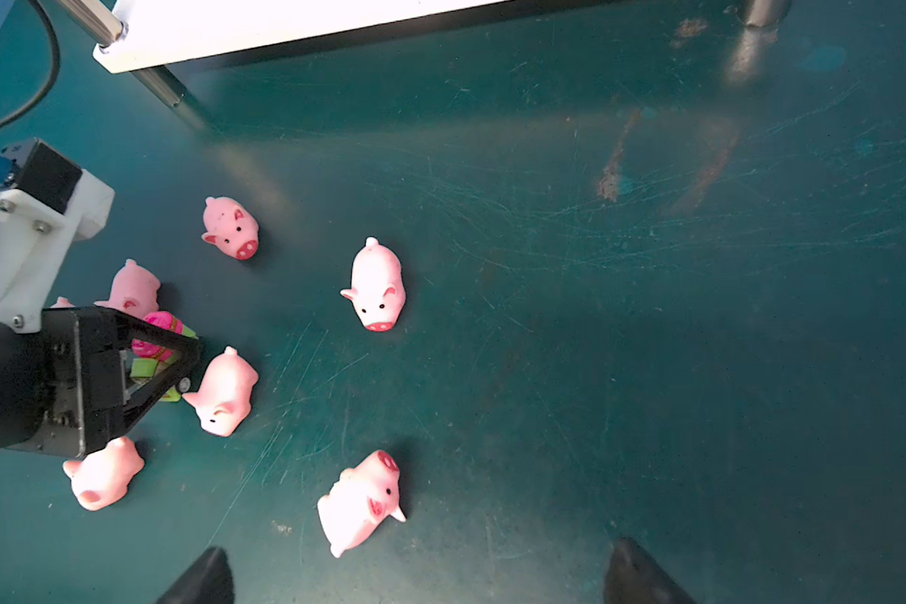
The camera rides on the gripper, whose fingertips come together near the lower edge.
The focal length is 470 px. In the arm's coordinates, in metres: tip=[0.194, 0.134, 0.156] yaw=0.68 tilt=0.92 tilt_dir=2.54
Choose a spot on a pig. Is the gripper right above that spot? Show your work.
Pig: at (377, 295)
Spot straight below the gripper: (508, 536)
Offset right in the picture ≈ -0.059 m
Offset up in the picture ≈ 0.116 m
Picture right, in the arm's axes = (cos(yaw), sin(yaw)) = (cos(0.68), sin(0.68)) = (0.778, 0.629)
Picture up, in the arm's axes = (-sin(yaw), cos(yaw)) = (-0.629, 0.778)
Move = offset right × picture right + offset up × picture up = -0.059 × (0.778, 0.629) + 0.116 × (-0.629, 0.778) = (-0.119, 0.053) m
Goal = tip + move = (0.194, 0.134) + (-0.119, 0.053) = (0.075, 0.187) m
Length of the move = √((-0.119)² + 0.053²) = 0.130 m
Lined up (within 0.02 m)? 0.130 ≥ 0.02, so no
